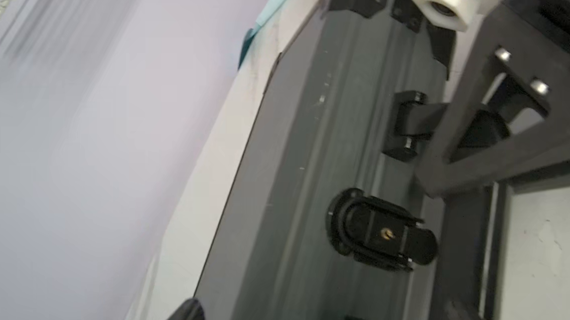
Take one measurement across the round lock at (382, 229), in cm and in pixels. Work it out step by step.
Real size ≈ 3.2 cm
Edges: (368, 264), (394, 204)
Apparent size = √((394 − 368)² + (264 − 204)²) = 65 px
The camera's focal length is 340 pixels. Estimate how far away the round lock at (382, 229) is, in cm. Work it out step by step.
Depth = focal length × real size ÷ apparent size = 340 × 3.2 ÷ 65 = 16.7 cm
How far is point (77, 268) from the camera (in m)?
0.54
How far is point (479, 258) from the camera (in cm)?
13.6
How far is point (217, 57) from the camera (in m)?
0.63
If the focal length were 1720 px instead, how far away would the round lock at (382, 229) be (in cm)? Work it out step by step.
Depth = focal length × real size ÷ apparent size = 1720 × 3.2 ÷ 65 = 84.7 cm
